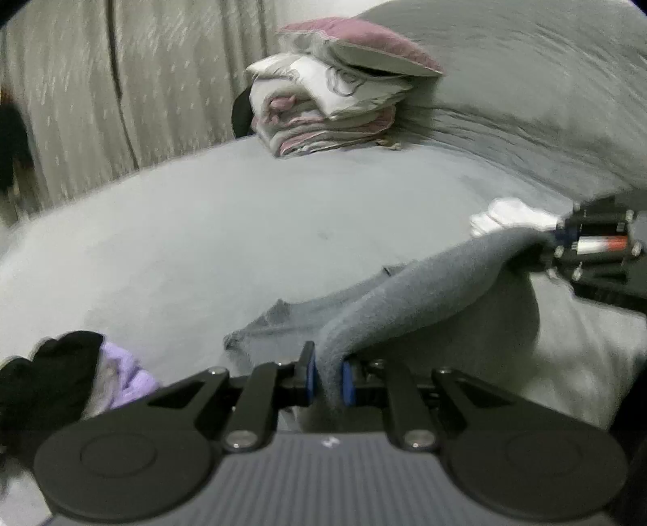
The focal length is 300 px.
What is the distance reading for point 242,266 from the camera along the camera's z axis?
0.468m

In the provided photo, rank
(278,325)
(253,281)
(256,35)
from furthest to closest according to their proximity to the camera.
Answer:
(256,35) > (253,281) > (278,325)

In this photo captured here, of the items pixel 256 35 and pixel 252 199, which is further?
pixel 256 35

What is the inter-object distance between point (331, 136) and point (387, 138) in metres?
0.211

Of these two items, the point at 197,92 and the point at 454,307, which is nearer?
the point at 454,307

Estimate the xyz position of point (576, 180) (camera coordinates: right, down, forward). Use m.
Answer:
(0.612, -0.247, 0.528)

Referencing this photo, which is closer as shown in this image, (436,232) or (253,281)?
(253,281)

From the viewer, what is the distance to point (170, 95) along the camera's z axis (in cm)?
179.8

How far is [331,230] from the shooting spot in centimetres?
53.3

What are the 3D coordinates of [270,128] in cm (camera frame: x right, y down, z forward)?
(-21.7, -55.7, 99.1)

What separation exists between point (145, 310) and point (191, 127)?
7.349 ft

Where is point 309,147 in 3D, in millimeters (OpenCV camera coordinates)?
(-73, -472, 996)

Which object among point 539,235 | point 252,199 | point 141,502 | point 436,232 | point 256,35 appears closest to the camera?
point 141,502

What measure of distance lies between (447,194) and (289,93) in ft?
2.259

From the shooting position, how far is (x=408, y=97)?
969mm

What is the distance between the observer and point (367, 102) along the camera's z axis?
0.895 m

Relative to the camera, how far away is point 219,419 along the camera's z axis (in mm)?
74

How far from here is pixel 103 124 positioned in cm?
161.5

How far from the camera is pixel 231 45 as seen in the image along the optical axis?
5.902ft

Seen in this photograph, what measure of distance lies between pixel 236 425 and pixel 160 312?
397mm

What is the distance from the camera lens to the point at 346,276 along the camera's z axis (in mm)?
420

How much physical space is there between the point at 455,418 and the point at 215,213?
2.234ft

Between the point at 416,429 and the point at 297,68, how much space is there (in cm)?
119.4
